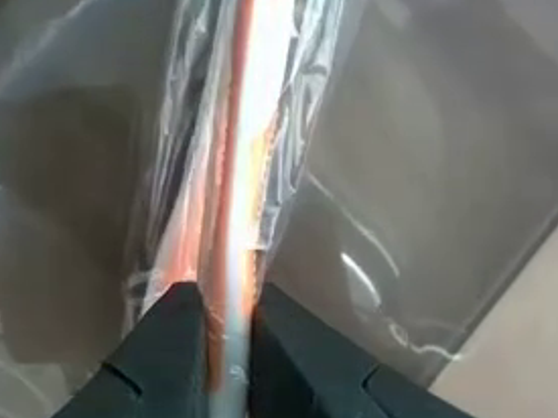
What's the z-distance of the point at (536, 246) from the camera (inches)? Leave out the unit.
6
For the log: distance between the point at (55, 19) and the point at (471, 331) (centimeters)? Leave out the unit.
11
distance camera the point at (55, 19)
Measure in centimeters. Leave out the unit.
12
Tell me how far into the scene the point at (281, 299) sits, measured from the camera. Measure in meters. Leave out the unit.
0.10
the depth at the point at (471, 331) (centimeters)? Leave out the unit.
15
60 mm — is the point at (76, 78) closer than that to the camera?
No
